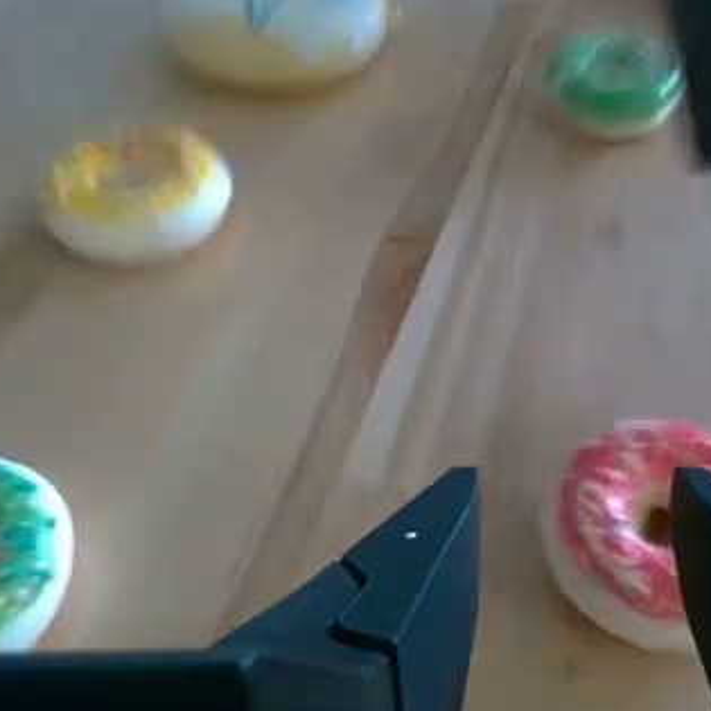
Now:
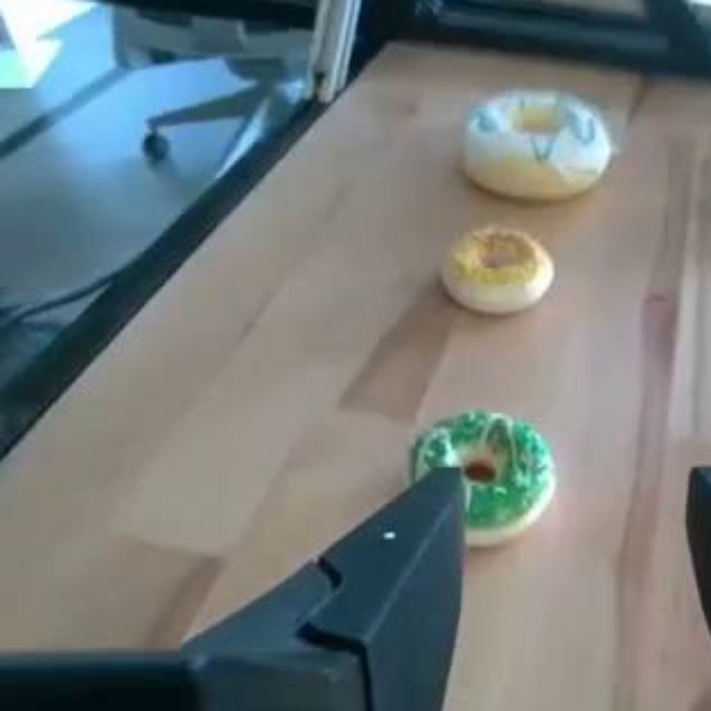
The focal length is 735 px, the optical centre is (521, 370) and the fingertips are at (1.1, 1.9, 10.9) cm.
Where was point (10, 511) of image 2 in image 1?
out of view
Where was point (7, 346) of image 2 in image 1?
out of view
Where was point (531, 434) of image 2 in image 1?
[28, 501]
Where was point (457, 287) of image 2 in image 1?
[53, 223]
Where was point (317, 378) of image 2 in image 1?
out of view
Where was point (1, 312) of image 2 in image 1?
out of view
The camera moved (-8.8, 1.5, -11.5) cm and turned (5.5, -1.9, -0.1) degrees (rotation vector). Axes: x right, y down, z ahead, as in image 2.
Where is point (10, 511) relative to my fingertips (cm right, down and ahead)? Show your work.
Match in image 1: out of view, so can't triangulate
Estimated depth ≈ 23.6 cm
Right of the camera ≈ -16.7 cm
Down from the camera ≈ 4.6 cm
Offset = (right, down, depth) − fingertips = (-16.7, 4.6, 23.6) − (1.1, 1.9, 10.9) = (-17.8, 2.7, 12.7) cm
Would closing now pinch that exact spot? no
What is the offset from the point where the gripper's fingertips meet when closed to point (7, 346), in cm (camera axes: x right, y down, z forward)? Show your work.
Match in image 1: out of view, so can't triangulate
Estimated depth ≈ 26.2 cm
Right of the camera ≈ -18.6 cm
Down from the camera ≈ -0.9 cm
Offset = (right, down, depth) − fingertips = (-18.6, -0.9, 26.2) − (1.1, 1.9, 10.9) = (-19.7, -2.8, 15.3) cm
Would closing now pinch that exact spot? no
